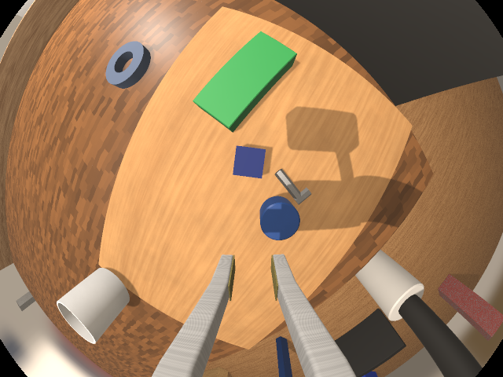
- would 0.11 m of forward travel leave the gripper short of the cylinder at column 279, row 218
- No.
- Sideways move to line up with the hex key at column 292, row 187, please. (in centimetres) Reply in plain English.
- The side-to-side move that centers the gripper on the hex key at column 292, row 187 is 4.0 cm to the right.
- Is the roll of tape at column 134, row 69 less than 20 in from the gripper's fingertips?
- Yes.
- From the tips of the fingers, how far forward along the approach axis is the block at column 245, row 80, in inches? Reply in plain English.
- Ignoring sideways offset, the block at column 245, row 80 is ahead of the fingertips along the gripper's axis by 2.4 in.
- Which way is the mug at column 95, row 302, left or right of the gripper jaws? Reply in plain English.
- The mug at column 95, row 302 is positioned to the gripper's left.
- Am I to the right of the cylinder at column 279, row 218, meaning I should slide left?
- No.
